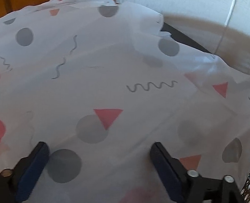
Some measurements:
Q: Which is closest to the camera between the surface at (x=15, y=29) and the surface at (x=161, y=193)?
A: The surface at (x=161, y=193)
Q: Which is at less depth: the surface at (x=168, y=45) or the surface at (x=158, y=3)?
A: The surface at (x=168, y=45)
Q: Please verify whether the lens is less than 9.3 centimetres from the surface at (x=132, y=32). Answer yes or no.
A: No
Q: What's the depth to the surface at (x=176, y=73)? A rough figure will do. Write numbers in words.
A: Twenty centimetres
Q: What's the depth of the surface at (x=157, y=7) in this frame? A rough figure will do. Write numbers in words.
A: Thirty-eight centimetres
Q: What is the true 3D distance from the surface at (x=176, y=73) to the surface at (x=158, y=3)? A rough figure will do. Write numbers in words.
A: Thirty-two centimetres
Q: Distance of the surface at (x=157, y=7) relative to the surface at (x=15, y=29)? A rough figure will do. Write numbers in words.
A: Forty centimetres
